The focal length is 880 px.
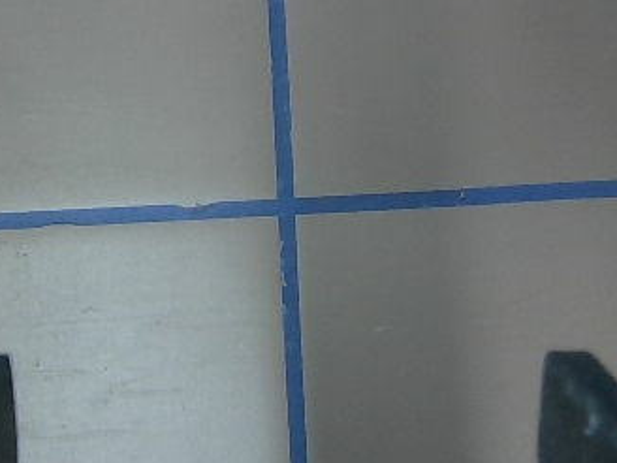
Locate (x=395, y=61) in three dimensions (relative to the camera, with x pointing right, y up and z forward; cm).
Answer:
(4.9, 9.7, 50.3)

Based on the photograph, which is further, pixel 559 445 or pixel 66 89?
pixel 66 89

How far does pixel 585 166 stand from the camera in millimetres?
514

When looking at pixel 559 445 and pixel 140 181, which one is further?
pixel 140 181

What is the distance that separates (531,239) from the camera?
1.692ft

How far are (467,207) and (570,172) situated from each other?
0.201 ft

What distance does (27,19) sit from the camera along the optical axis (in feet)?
1.60

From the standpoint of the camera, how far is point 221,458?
0.52 metres

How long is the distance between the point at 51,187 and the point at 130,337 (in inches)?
3.87

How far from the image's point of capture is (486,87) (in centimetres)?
50.7

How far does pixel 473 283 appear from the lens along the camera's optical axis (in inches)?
20.32

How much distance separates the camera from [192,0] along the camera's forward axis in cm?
49.3

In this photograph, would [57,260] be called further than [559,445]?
Yes

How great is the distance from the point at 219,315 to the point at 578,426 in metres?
0.38

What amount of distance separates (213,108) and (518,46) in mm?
176

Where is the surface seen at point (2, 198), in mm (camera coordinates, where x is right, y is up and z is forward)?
(-177, 19, 495)

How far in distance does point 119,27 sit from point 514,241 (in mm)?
256

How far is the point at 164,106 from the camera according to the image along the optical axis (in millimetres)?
497

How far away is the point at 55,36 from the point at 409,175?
21.8 cm

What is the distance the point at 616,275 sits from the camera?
521mm

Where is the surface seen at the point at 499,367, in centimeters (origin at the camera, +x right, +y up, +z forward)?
(10.7, -7.7, 52.1)
